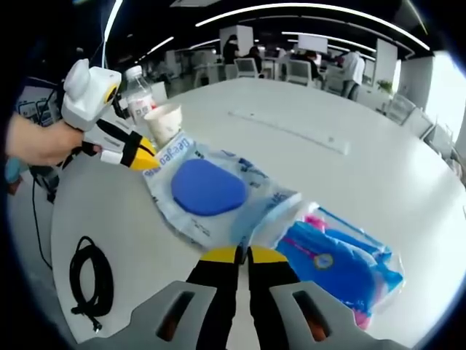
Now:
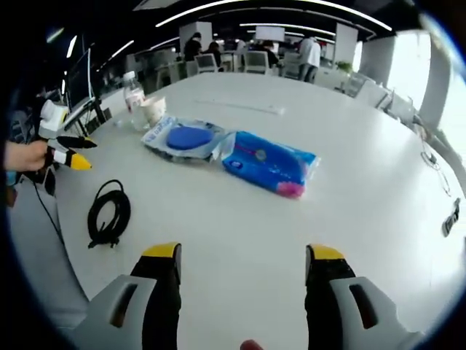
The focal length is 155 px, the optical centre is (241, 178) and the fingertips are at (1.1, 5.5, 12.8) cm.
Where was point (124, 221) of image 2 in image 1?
[108, 301]
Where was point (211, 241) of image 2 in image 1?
out of view
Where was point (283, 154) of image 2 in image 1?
[358, 267]
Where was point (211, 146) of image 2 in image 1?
[243, 222]
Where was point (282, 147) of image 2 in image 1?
[358, 254]
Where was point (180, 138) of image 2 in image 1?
[191, 190]
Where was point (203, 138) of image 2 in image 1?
[231, 197]
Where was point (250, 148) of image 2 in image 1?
[310, 248]
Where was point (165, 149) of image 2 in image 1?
[165, 208]
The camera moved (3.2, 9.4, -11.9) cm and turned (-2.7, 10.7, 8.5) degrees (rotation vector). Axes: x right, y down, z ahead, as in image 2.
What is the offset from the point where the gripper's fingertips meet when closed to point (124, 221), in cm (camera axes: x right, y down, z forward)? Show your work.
Same point in image 1: (108, 301)
Lens distortion: too large to triangulate
Depth by eye ≈ 16.9 cm
Right of the camera ≈ -16.8 cm
Down from the camera ≈ 6.2 cm
From the fingertips = (right, down, depth) - fingertips = (-16.8, 6.2, 16.9) - (1.1, 5.5, 12.8) = (-17.9, 0.7, 4.1) cm
Is that point where the fingertips would close? no
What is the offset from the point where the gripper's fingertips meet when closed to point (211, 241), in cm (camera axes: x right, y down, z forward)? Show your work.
Same point in image 1: out of view, so can't triangulate
Depth by eye ≈ 16.6 cm
Right of the camera ≈ -3.5 cm
Down from the camera ≈ 7.4 cm
From the fingertips = (right, down, depth) - fingertips = (-3.5, 7.4, 16.6) - (1.1, 5.5, 12.8) = (-4.6, 1.9, 3.8) cm
Is that point where the fingertips would close? no
